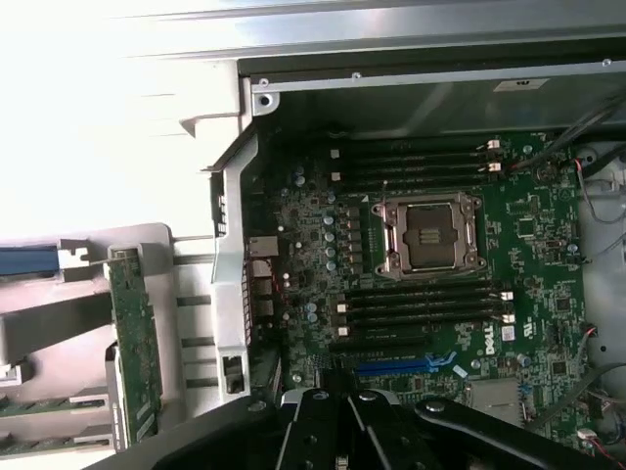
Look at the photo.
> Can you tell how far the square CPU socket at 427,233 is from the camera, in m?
Its depth is about 0.353 m.
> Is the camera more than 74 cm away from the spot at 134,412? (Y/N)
N
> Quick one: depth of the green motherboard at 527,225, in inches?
Around 14.1 in.
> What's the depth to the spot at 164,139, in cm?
The camera is 37.3 cm from the spot at 164,139.
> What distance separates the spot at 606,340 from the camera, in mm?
Close to 366 mm.
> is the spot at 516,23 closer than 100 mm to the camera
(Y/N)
N
